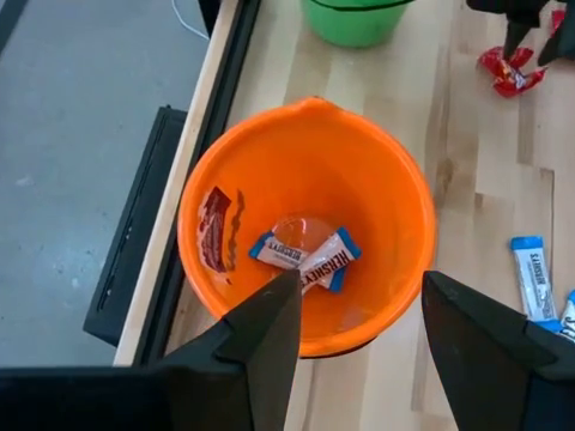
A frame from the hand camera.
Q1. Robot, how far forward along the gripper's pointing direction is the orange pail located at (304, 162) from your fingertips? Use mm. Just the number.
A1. 223

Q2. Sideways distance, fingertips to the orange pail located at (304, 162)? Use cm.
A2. left: 3.0

